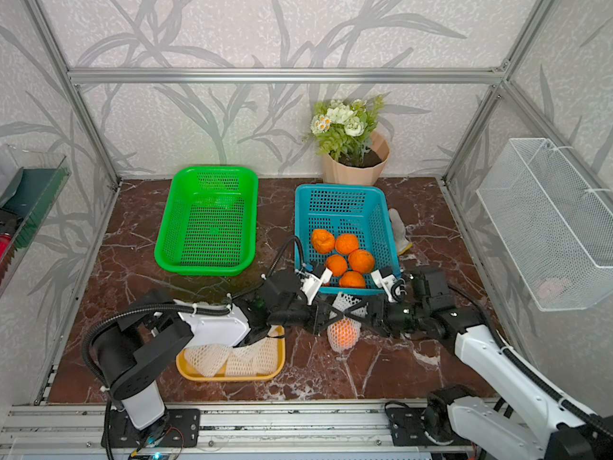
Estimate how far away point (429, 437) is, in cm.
72.7
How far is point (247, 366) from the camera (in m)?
0.811
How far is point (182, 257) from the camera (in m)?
1.024
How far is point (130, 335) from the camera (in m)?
0.491
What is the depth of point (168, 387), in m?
0.809
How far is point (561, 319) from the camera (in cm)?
80.6
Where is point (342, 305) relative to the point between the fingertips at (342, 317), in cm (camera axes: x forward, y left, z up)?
-0.5, 0.2, 2.7
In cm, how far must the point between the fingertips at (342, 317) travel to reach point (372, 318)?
8.5
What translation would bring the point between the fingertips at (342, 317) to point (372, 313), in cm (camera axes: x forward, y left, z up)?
-7.0, -4.5, 2.9
